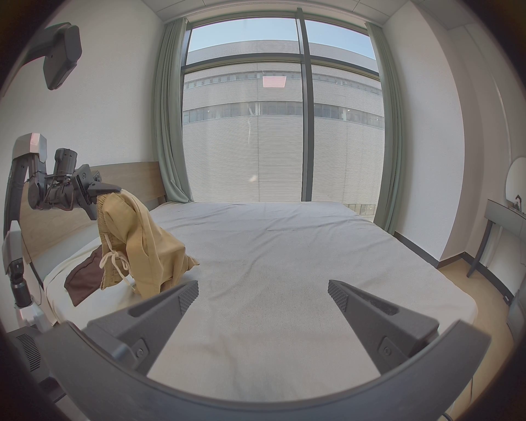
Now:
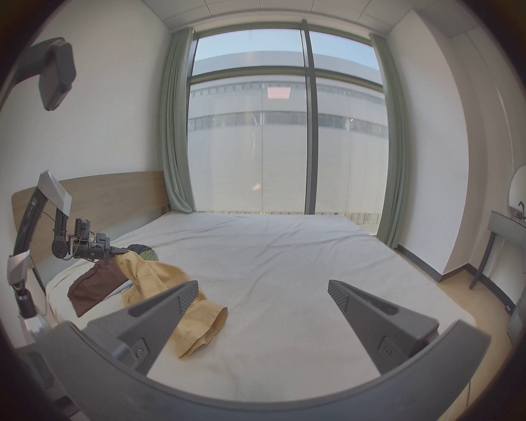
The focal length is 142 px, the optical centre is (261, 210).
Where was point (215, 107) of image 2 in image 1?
[211, 97]
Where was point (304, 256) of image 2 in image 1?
[301, 239]
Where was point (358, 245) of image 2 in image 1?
[354, 230]
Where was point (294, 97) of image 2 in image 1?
[290, 87]
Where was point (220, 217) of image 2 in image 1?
[217, 206]
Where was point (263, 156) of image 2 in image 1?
[259, 145]
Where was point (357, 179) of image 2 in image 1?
[352, 168]
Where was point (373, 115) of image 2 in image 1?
[370, 105]
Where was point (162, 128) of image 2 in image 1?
[157, 119]
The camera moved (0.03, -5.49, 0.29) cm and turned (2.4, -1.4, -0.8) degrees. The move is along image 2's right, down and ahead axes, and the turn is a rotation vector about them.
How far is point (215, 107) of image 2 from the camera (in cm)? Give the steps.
In image 1: (211, 97)
Lens distortion: too large to triangulate
Depth by eye ≈ 135.3 cm
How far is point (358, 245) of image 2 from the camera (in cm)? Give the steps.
In image 1: (354, 230)
Lens distortion: too large to triangulate
Depth by eye ≈ 76.2 cm
